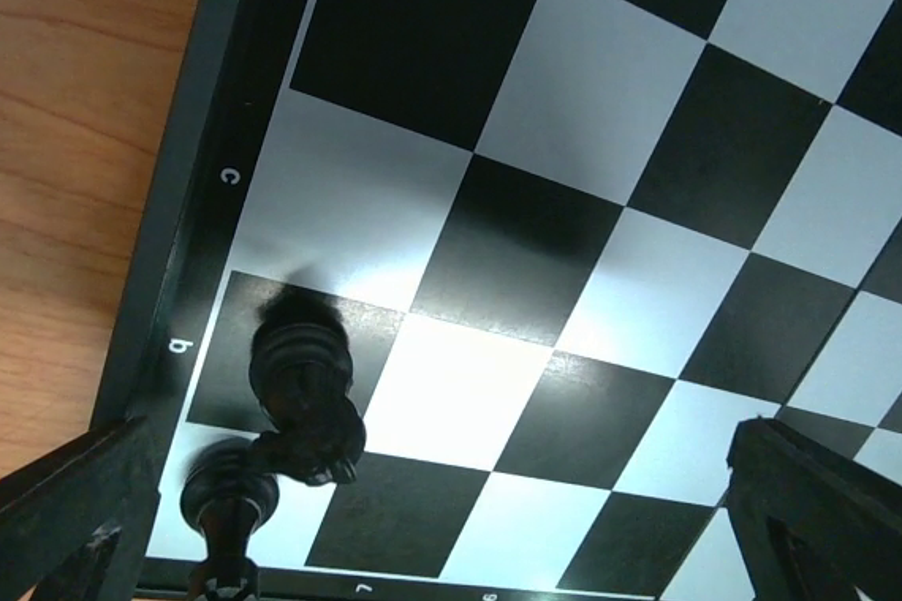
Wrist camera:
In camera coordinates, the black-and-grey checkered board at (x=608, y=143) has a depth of 109 millimetres.
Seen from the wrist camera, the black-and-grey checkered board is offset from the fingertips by 29 millimetres to the right.
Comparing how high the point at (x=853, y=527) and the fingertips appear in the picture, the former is lower.
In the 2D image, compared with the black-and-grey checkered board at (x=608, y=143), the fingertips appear lower.
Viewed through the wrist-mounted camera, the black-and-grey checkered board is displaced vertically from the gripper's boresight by 40 millimetres up.
